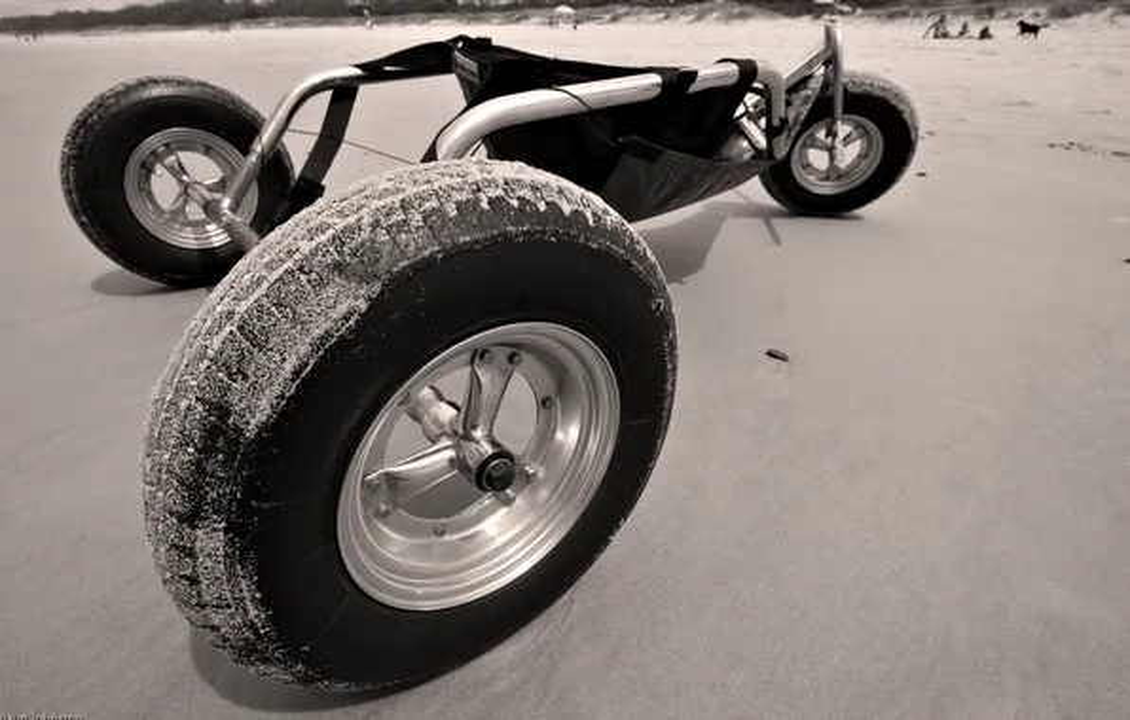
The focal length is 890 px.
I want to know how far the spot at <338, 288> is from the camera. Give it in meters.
About 1.02 m
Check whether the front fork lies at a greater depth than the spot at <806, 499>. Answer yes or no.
Yes
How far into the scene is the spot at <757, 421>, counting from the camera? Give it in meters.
About 1.99 m
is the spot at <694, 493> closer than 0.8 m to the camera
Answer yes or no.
No
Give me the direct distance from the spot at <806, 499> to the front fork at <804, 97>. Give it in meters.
About 1.49 m
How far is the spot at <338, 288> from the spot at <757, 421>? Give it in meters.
About 1.21 m
